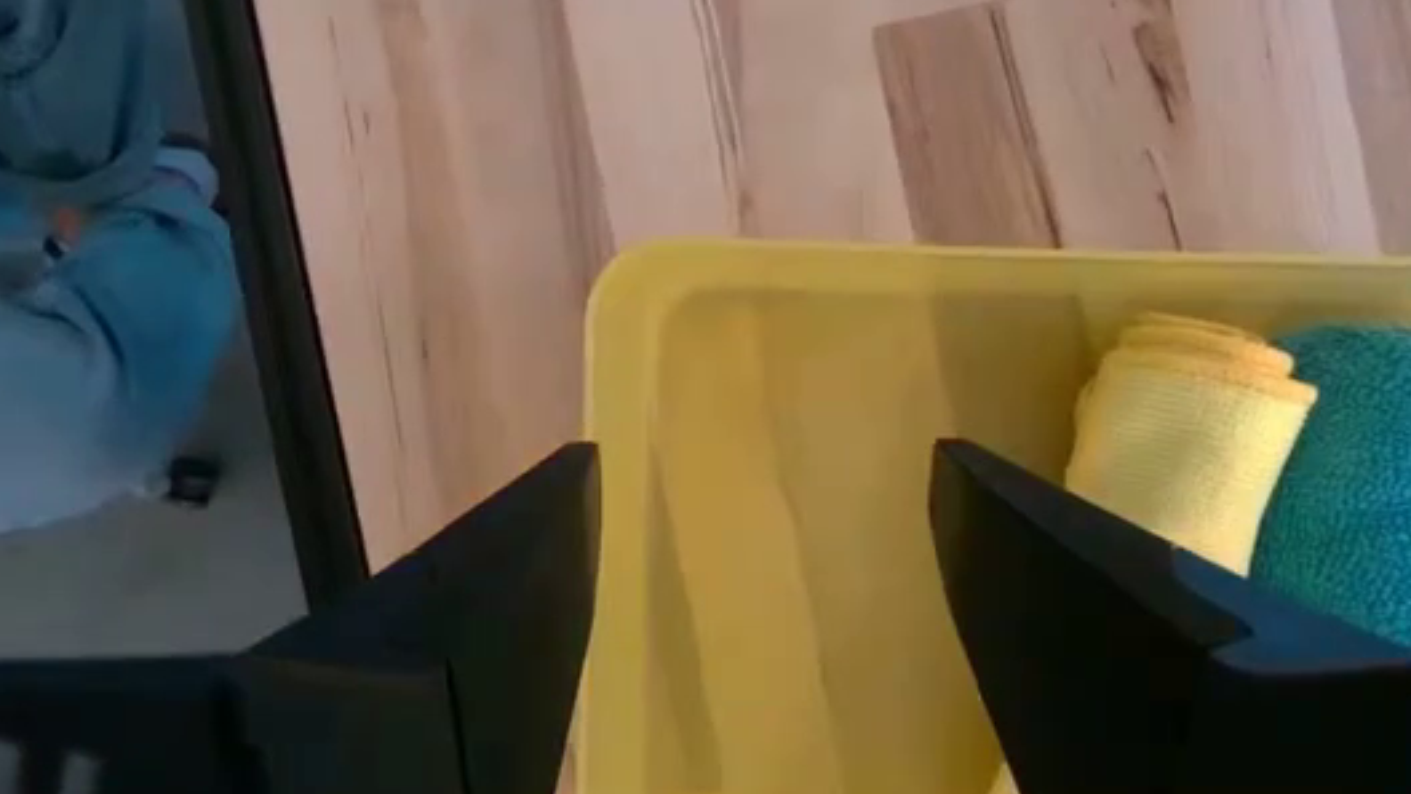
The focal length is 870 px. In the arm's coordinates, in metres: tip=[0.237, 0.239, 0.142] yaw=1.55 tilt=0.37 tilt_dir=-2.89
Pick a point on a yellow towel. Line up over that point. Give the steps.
Yellow towel: at (1193, 405)
Spot straight below the gripper: (768, 397)
Error right in the image ≈ 0.100 m
Error up in the image ≈ 0.001 m
Image right, in the arm's axes = (cos(yaw), sin(yaw)) = (cos(1.55), sin(1.55)) = (0.021, 1.000)
Image up, in the arm's axes = (-sin(yaw), cos(yaw)) = (-1.000, 0.021)
Move = error right · image right + error up · image up = 0.100 · (0.021, 1.000) + 0.001 · (-1.000, 0.021) = (0.001, 0.100) m
Goal = tip + move = (0.237, 0.239) + (0.001, 0.100) = (0.238, 0.339) m
Distance to move = √(0.001² + 0.100²) = 0.100 m
Already lined up (within 0.02 m)? 0.100 ≥ 0.02, so no
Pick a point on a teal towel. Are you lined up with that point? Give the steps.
Teal towel: at (1393, 511)
Spot straight below the gripper: (768, 397)
Error right in the image ≈ 0.152 m
Error up in the image ≈ -0.025 m
Image right, in the arm's axes = (cos(yaw), sin(yaw)) = (cos(1.55), sin(1.55)) = (0.021, 1.000)
Image up, in the arm's axes = (-sin(yaw), cos(yaw)) = (-1.000, 0.021)
Move = error right · image right + error up · image up = 0.152 · (0.021, 1.000) + (-0.025) · (-1.000, 0.021) = (0.028, 0.151) m
Goal = tip + move = (0.237, 0.239) + (0.028, 0.151) = (0.265, 0.390) m
Distance to move = √(0.028² + 0.151²) = 0.154 m
Lined up (within 0.02 m)? 0.154 ≥ 0.02, so no
